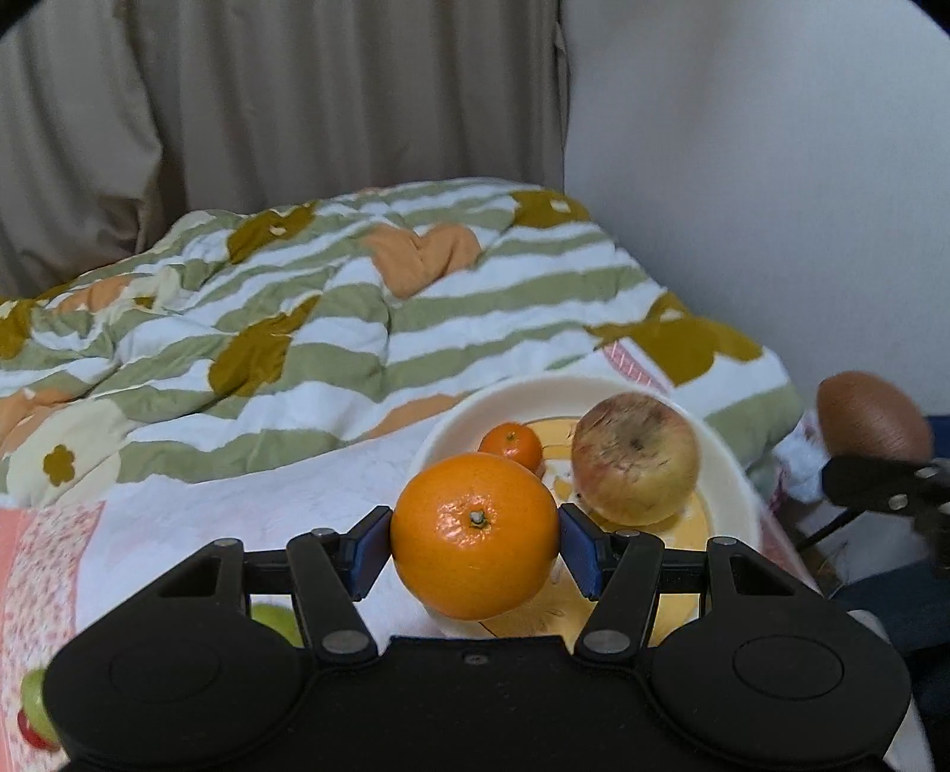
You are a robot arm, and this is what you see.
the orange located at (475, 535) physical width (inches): 2.1
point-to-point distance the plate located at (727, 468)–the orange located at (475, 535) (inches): 7.6
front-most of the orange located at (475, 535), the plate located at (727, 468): orange
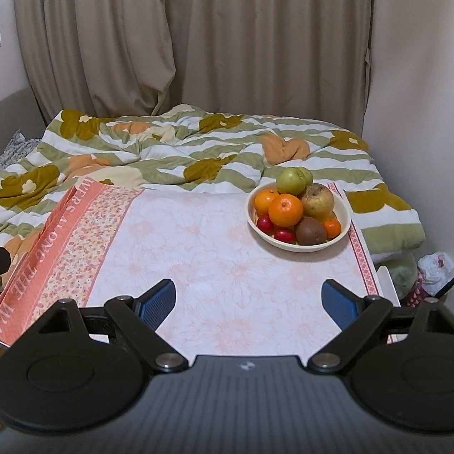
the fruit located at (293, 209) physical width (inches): 2.4
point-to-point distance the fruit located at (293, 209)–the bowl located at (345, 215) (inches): 5.0
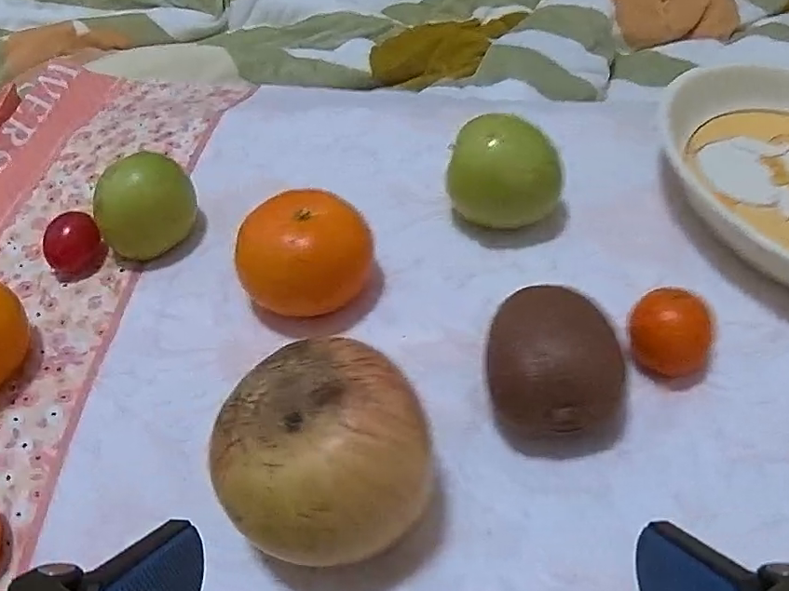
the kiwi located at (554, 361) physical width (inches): 2.0
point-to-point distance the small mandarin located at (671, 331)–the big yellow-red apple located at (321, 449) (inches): 5.7
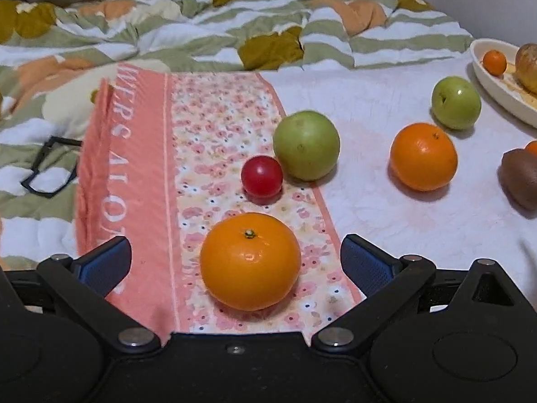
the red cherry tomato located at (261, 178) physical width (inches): 1.2
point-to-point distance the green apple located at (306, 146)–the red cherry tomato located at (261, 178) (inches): 1.6
